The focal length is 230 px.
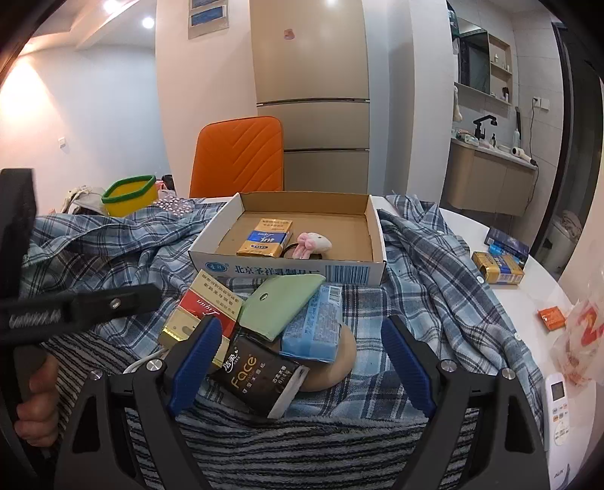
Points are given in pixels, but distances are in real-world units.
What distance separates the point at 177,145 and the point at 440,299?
1906mm

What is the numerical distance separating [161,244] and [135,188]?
0.847ft

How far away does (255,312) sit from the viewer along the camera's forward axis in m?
0.204

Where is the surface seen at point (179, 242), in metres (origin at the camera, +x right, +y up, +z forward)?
(-0.214, 0.020, 0.364)

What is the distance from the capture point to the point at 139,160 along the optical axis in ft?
7.941

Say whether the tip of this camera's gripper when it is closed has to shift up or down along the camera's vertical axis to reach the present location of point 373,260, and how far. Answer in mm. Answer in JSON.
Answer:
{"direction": "up", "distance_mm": 29}

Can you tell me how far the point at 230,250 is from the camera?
331 millimetres

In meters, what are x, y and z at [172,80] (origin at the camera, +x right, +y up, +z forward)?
(-0.956, 1.286, 1.145)

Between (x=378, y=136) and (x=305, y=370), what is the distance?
1.613 meters

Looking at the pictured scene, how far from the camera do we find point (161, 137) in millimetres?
2645

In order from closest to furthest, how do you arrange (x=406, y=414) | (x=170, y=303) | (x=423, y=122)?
1. (x=406, y=414)
2. (x=170, y=303)
3. (x=423, y=122)

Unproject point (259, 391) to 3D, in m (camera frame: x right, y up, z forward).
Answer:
(-0.029, -0.096, 0.140)

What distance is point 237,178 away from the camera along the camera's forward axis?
69.1 centimetres

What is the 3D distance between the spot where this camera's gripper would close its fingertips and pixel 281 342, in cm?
5.2

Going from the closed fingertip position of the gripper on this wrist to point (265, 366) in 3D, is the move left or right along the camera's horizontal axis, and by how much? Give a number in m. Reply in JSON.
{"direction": "left", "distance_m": 0.028}

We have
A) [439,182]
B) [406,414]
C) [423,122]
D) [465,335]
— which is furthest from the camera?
[439,182]

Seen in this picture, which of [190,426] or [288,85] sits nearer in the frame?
[190,426]

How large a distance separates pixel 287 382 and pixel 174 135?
1.895 m

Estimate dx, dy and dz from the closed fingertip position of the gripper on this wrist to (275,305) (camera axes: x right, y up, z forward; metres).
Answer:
(-0.023, -0.007, 0.061)

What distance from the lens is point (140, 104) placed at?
2079mm

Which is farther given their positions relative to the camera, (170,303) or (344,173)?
(344,173)

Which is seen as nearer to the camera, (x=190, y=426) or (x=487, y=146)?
(x=190, y=426)

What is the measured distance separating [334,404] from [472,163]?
139.1cm

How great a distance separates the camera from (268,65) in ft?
2.514

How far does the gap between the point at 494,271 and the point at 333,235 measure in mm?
249

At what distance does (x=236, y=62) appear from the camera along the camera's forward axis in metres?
1.102

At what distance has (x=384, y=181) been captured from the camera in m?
1.546
